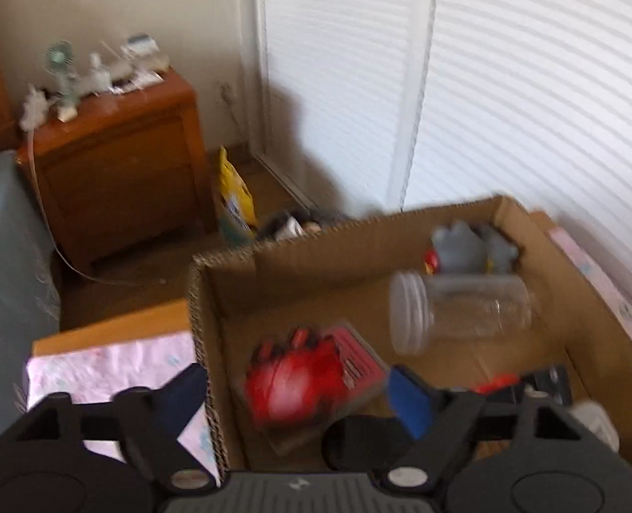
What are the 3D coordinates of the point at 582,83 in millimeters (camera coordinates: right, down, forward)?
(338, -226, 339)

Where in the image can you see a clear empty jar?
[462, 312]

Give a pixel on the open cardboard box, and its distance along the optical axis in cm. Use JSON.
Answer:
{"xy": [224, 267], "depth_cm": 22.1}

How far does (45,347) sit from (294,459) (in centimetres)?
22.7

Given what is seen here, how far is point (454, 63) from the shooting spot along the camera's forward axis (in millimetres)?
512

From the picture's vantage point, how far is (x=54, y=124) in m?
0.722

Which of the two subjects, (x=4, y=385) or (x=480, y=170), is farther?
(x=480, y=170)

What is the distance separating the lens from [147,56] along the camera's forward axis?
86.9cm

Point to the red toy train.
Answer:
(298,386)

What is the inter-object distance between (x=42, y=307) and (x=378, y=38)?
885mm

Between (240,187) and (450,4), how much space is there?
0.596m

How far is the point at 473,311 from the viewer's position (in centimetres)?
21.8

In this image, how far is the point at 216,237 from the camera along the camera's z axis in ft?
3.647

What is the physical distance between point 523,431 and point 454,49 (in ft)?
1.956

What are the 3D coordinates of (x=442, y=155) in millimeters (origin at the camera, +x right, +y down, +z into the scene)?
(229, -185, 627)

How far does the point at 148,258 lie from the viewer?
104.3 centimetres

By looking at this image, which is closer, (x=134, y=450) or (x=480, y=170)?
(x=134, y=450)

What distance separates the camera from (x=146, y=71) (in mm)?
886

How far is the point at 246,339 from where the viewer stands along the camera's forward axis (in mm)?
243

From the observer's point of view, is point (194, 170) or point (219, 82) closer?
point (194, 170)
